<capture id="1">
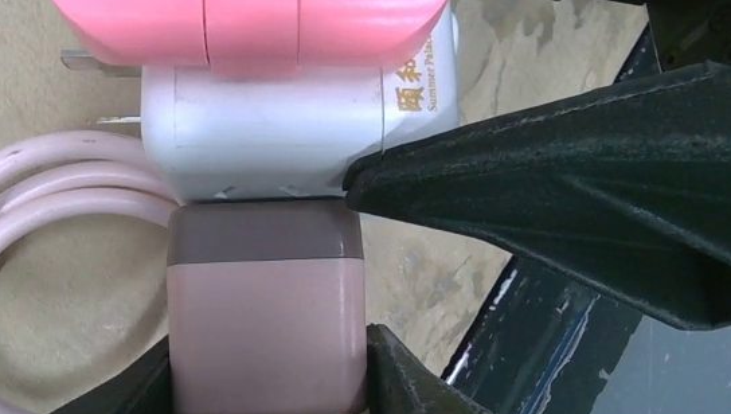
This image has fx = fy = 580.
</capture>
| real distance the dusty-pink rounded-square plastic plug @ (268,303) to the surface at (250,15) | 5.5cm |
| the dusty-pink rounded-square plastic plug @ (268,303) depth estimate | 11.3cm |
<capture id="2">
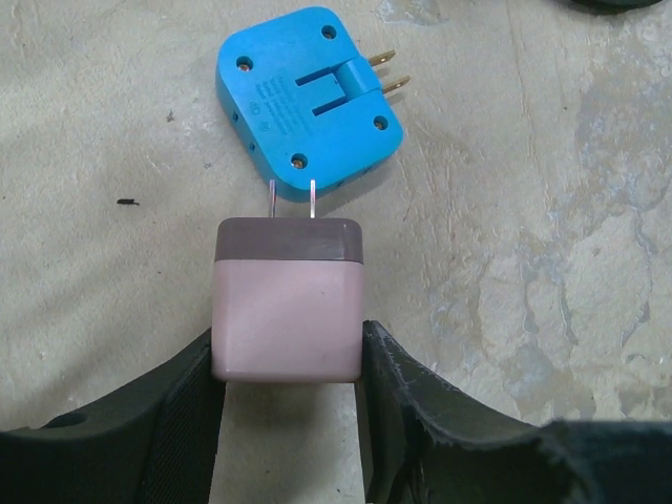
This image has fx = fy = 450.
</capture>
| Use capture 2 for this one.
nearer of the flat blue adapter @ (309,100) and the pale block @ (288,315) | The pale block |
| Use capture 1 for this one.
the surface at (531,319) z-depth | 29.1cm |
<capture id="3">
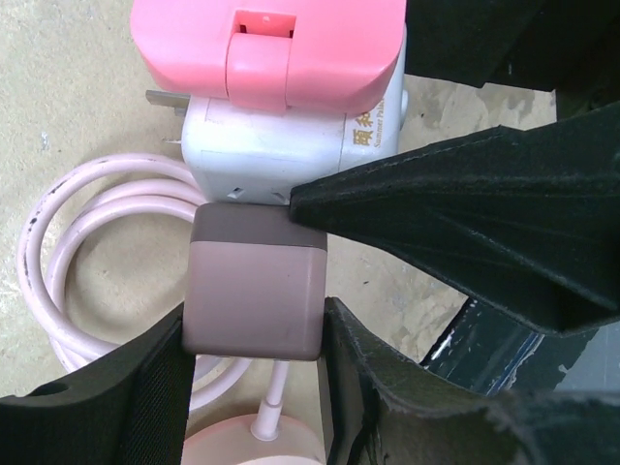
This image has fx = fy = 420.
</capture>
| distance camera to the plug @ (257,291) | 11.6cm |
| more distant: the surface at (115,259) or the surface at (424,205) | The surface at (115,259) |
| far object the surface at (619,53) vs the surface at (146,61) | The surface at (619,53) |
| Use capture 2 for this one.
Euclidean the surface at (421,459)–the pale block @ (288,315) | 5.7cm |
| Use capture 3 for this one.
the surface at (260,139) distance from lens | 10.6cm |
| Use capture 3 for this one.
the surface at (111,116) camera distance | 17.3cm |
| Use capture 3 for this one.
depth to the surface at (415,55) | 14.3cm |
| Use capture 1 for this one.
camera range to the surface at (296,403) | 11.1cm |
